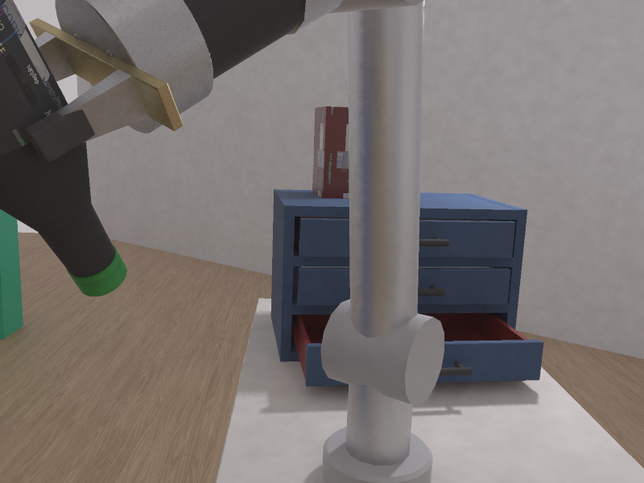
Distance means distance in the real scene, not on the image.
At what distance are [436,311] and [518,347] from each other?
16.1 centimetres

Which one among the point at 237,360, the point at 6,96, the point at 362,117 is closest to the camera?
the point at 6,96

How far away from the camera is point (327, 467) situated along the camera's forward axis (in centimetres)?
64.8

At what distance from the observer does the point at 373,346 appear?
23.83 inches

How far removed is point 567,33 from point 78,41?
316.8 cm

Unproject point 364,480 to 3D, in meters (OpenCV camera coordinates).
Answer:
(0.043, 0.243, 0.614)

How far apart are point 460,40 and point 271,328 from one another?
2679mm

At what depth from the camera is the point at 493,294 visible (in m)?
1.015

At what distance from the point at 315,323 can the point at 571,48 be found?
2548mm

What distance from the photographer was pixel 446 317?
1.135 meters

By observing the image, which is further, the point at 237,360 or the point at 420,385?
the point at 237,360

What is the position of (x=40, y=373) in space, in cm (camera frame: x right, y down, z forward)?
(-119.8, 56.1, 257.4)

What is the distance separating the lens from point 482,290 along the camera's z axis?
1.011 meters

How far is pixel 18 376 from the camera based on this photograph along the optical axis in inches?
99.75

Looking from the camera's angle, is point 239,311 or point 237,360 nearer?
point 237,360

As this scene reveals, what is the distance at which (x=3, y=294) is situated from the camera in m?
2.916

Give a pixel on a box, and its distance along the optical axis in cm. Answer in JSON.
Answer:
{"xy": [331, 153], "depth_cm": 105.0}

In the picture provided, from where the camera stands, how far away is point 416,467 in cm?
63.5
